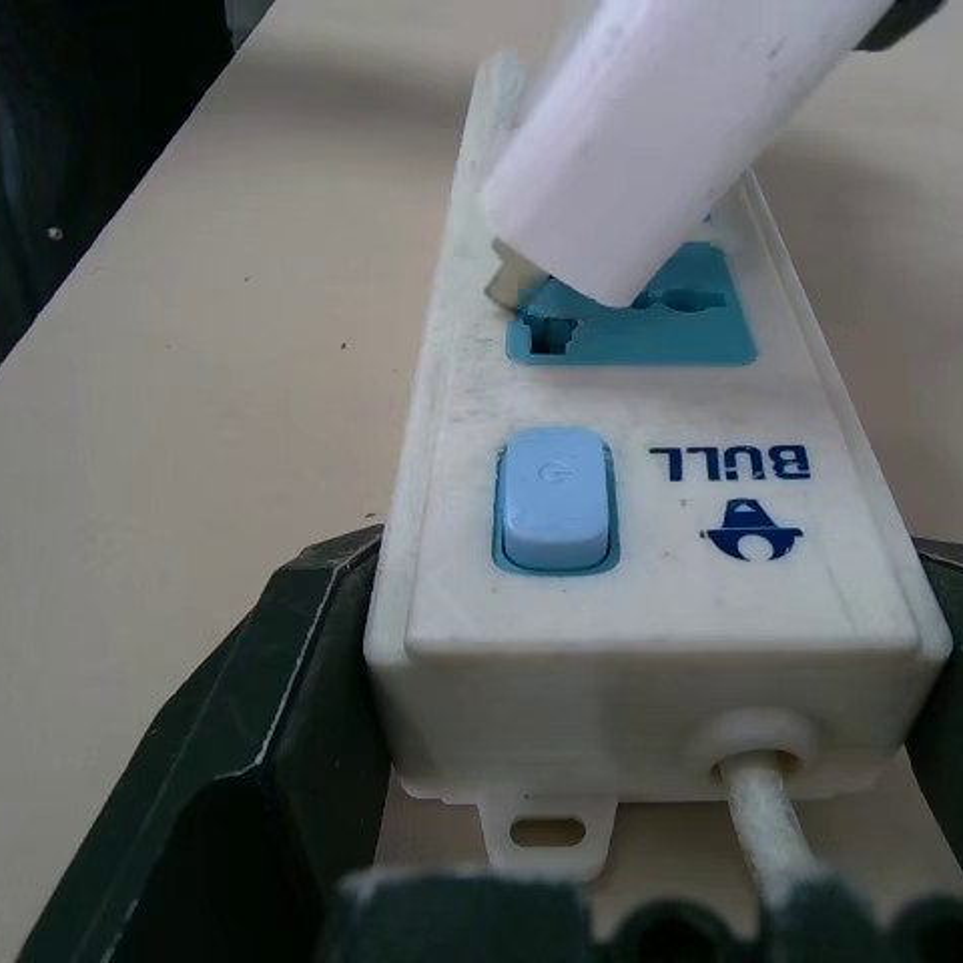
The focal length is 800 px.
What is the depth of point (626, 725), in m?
0.078
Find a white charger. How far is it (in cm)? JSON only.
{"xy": [643, 141], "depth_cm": 7.5}
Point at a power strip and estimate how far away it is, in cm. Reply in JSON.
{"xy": [743, 582], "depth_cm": 7.6}
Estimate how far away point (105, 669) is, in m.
0.101
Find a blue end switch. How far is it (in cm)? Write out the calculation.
Position in the image: (552, 504)
Edge pixels: (496, 499), (614, 499)
Size in pixels = 614 - 496 = 118 px
True size ≈ 1.2 cm
Distance from the camera = focal length × true size / size in pixels = 800 × 1.2 / 118 = 8.1 cm
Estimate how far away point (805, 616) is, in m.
0.074
